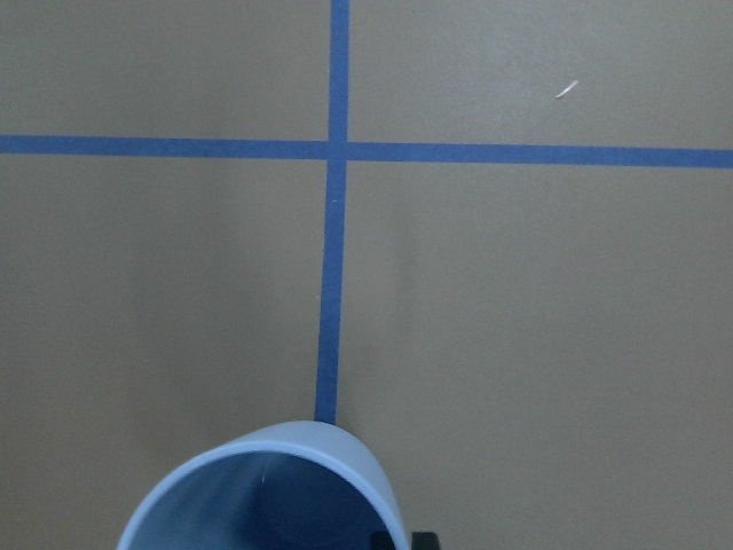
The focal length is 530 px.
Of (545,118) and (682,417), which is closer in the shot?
(682,417)

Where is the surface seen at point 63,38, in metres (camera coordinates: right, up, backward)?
(-0.163, 0.129, -0.286)

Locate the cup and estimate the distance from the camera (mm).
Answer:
(262, 493), 246 mm

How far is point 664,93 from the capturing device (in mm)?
281

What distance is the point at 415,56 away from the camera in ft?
0.932

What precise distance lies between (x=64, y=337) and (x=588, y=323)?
255 mm

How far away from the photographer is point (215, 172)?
27.3 cm

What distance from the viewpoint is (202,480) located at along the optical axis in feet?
0.599

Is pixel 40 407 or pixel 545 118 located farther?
pixel 545 118

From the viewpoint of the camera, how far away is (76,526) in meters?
0.244

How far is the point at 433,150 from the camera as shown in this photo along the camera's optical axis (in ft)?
0.904

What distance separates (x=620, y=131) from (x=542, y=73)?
0.166 feet

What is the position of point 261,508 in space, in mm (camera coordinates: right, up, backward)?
(-48, -105, -243)

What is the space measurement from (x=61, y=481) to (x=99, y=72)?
0.207 metres

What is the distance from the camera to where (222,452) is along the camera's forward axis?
0.156 m

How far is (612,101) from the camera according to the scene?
0.280 meters

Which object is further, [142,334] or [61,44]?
[61,44]
